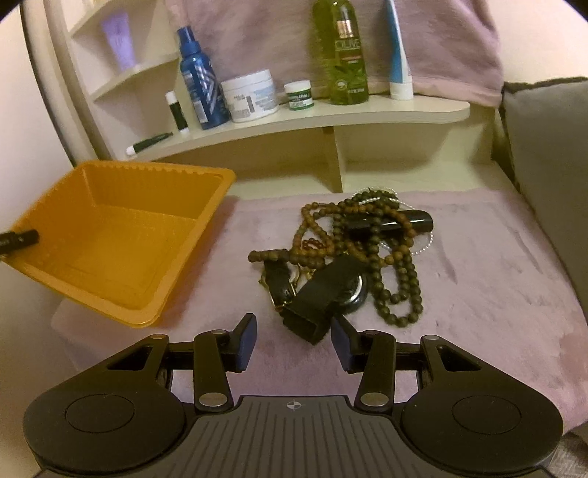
**How far back from the lens is the spot at (194, 156) in inches? Answer in JSON.**
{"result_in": 16.6}

**How far back from the lens is the spot at (494, 357) in inches? Answer in JSON.**
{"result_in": 5.6}

**How far back from the lens is the spot at (266, 149) in inches? Answer in JSON.**
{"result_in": 15.9}

**How far back from the lens is the spot at (286, 88) in inches? Answer in JSON.**
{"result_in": 11.3}

**How far back from the lens is the spot at (485, 147) in inches? Answer in JSON.**
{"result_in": 12.0}

**How far back from the lens is the spot at (444, 352) in inches? Answer in JSON.**
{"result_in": 2.9}

**Not the pixel distance, the real one: how far is the spot at (286, 88) from the spot at (395, 306) in inches? Answer in JSON.**
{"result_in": 10.4}

